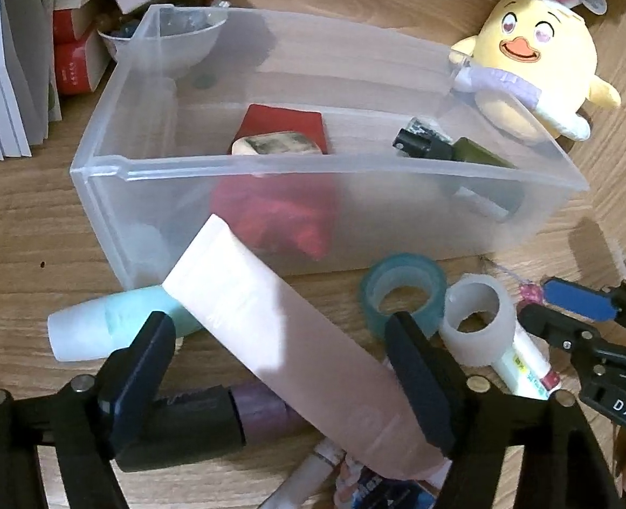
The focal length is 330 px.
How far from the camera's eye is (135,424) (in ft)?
0.222

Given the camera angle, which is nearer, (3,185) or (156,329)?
(156,329)

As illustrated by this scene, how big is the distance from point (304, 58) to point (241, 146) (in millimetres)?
118

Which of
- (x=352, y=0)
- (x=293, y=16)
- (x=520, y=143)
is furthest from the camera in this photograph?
(x=352, y=0)

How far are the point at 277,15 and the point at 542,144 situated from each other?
0.659ft

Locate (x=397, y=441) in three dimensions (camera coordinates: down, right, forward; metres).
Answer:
(0.064, 0.030, 0.099)

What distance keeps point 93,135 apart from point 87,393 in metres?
0.070

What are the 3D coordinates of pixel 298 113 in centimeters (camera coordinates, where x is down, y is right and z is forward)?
(-10.2, -0.9, 22.7)

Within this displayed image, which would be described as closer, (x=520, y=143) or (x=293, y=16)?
(x=293, y=16)

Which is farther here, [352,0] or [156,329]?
[352,0]

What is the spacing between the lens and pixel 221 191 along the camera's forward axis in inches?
3.62

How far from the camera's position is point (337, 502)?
0.324 feet

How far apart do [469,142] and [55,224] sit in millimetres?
258

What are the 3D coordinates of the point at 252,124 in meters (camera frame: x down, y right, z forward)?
(-0.084, -0.038, 0.200)

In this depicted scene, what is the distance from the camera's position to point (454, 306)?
14.8 cm

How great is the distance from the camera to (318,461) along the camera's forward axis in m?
0.105

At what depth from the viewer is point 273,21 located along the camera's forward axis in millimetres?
179

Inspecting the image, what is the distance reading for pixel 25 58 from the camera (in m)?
0.113

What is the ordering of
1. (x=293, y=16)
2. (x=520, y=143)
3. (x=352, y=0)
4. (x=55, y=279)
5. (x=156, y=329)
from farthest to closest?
(x=352, y=0), (x=520, y=143), (x=293, y=16), (x=55, y=279), (x=156, y=329)

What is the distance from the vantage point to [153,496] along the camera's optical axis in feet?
0.294

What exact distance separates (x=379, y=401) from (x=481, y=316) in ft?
0.329

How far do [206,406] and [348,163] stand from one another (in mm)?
89

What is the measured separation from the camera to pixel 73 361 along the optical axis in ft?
0.353
